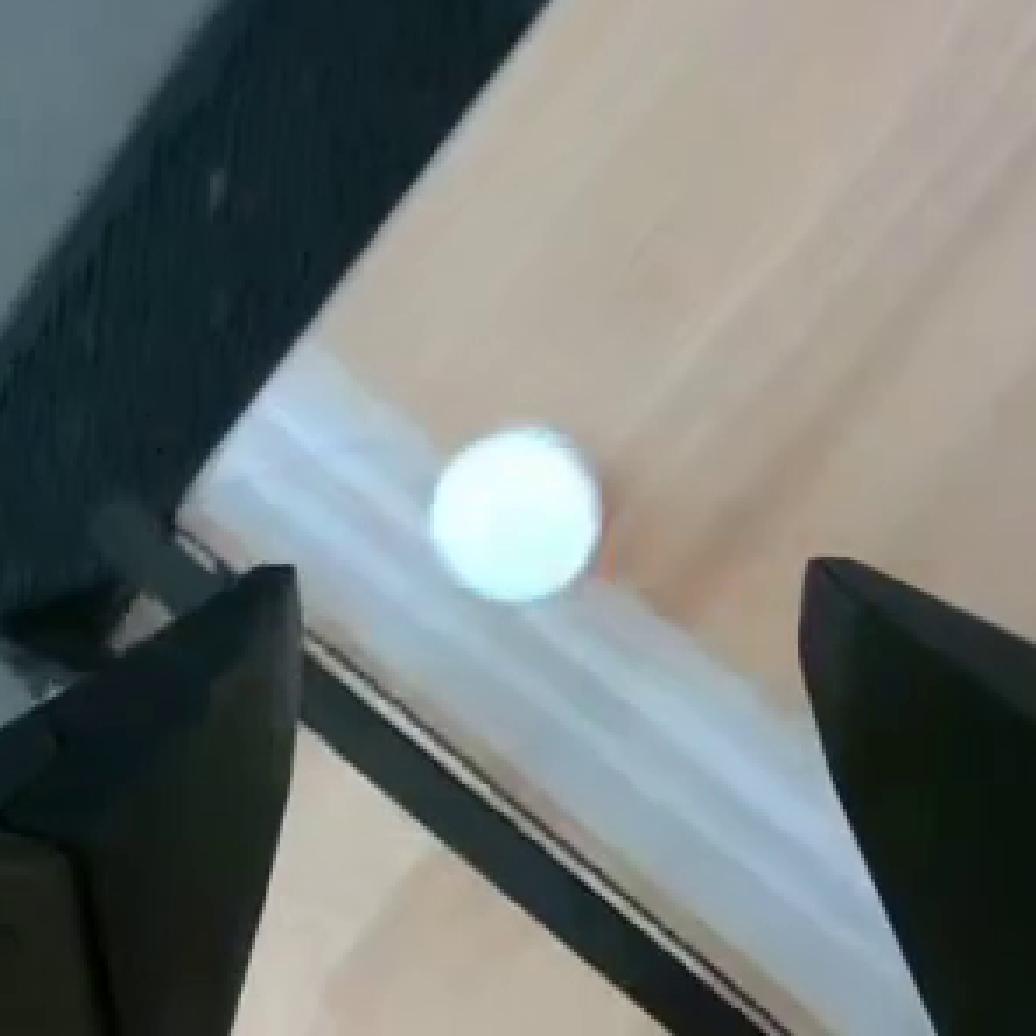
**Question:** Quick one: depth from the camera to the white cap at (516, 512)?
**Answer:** approx. 17.8 cm

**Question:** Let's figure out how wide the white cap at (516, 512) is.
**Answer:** approx. 2.6 cm

